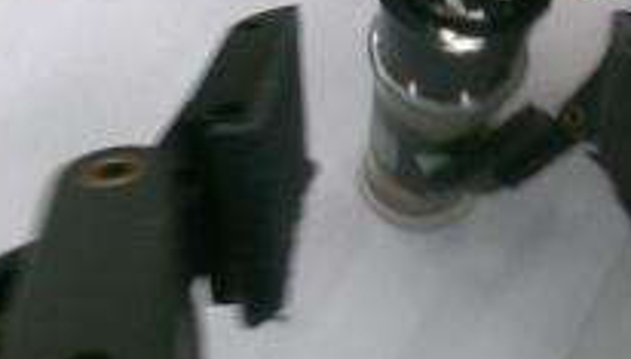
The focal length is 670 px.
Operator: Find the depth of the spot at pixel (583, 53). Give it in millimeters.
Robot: approx. 262 mm
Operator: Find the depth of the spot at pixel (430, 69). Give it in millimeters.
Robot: approx. 152 mm
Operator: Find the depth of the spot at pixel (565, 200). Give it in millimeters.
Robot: approx. 231 mm
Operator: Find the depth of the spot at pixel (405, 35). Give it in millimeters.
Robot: approx. 147 mm
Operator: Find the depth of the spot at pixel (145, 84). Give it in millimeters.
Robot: approx. 260 mm
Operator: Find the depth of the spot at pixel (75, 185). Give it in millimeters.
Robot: approx. 80 mm
